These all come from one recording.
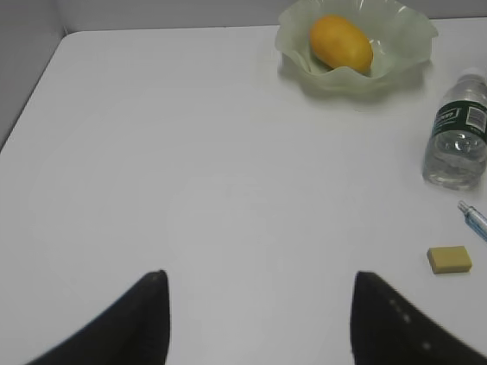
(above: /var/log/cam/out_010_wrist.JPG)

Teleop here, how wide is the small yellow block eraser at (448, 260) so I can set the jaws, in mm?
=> 23 mm.
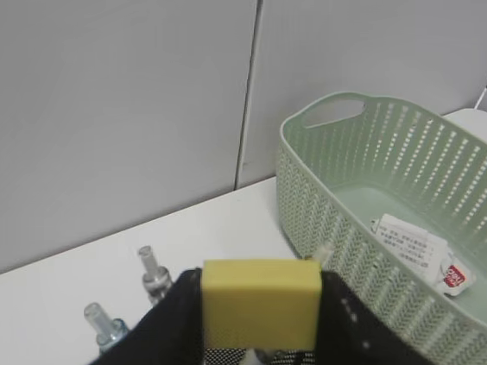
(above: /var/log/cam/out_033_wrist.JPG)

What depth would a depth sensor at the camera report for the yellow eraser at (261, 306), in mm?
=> 107 mm.
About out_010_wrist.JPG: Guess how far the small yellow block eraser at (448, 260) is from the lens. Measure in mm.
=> 382 mm.
